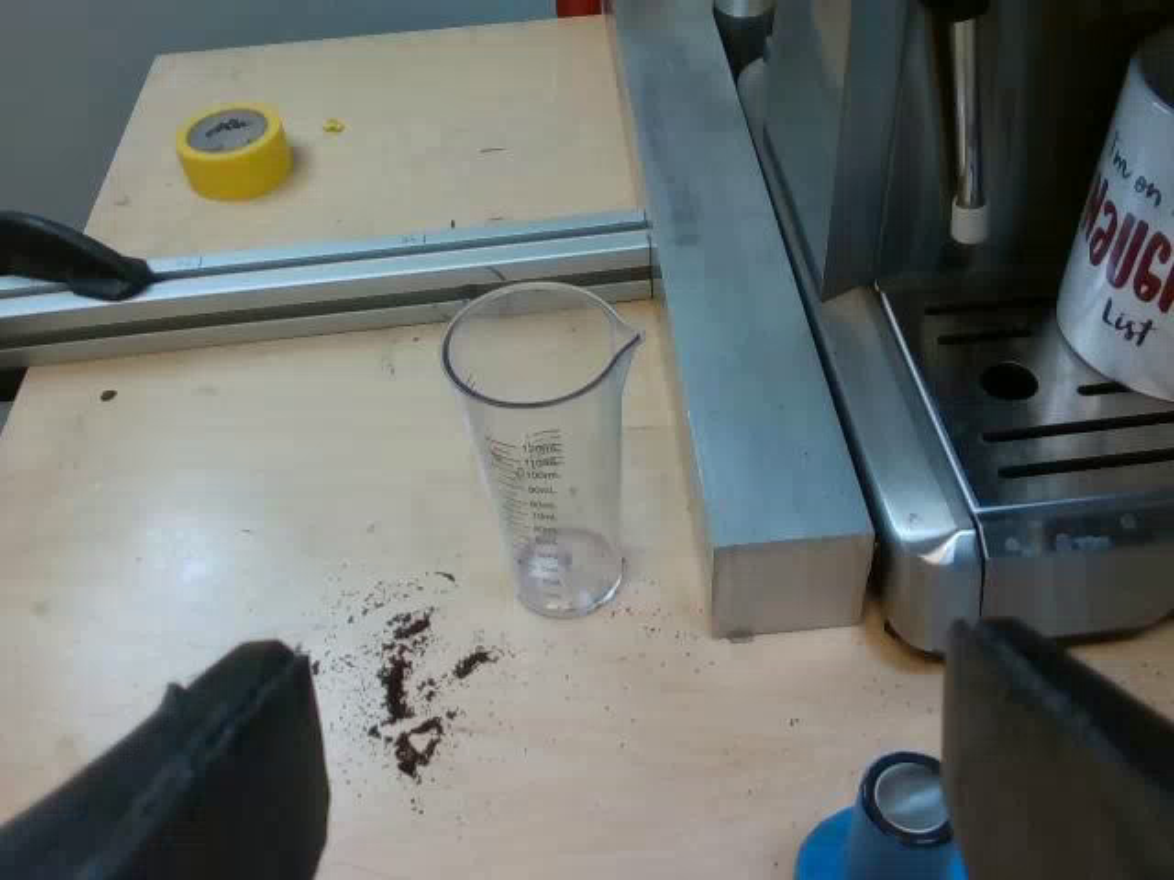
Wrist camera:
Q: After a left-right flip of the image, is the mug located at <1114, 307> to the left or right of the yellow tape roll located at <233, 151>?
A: left
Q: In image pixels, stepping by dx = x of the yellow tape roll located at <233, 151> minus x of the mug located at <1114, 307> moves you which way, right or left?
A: left
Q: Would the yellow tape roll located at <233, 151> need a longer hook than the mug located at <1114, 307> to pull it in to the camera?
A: yes
